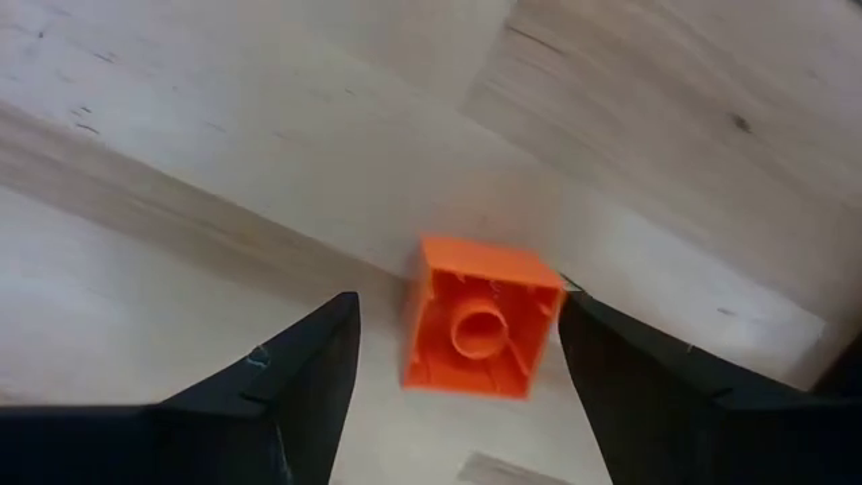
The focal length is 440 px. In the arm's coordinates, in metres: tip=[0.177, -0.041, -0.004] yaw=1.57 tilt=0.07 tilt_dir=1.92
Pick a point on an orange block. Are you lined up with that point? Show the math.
Orange block: at (486, 295)
Spot straight below the gripper: (471, 313)
Offset right in the image ≈ 0.002 m
Offset up in the image ≈ 0.008 m
Image right, in the arm's axes = (cos(yaw), sin(yaw)) = (cos(1.57), sin(1.57)) = (0.001, 1.000)
Image up, in the arm's axes = (-sin(yaw), cos(yaw)) = (-1.000, 0.001)
Move = offset right × image right + offset up × image up = 0.002 × (0.001, 1.000) + 0.008 × (-1.000, 0.001) = (-0.008, 0.002) m
Target = tip + move = (0.177, -0.041) + (-0.008, 0.002) = (0.169, -0.039) m
Length of the move = √((-0.008)² + 0.002²) = 0.008 m
Lined up (within 0.02 m)? 0.008 < 0.02, so yes
